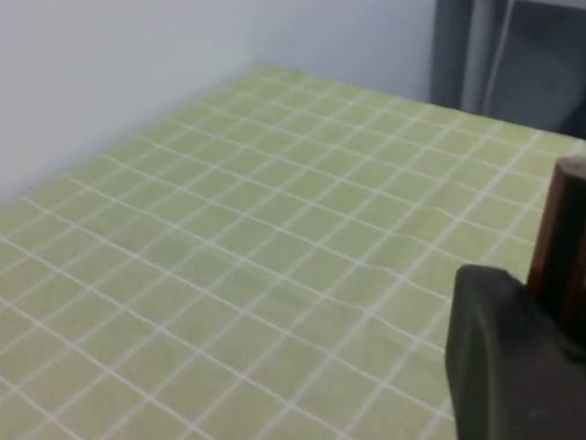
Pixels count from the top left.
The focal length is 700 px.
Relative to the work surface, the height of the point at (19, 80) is 106 millimeters.
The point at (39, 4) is 166 millimeters above the work surface.
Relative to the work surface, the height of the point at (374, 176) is 0 millimeters.
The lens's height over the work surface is 364 millimeters.
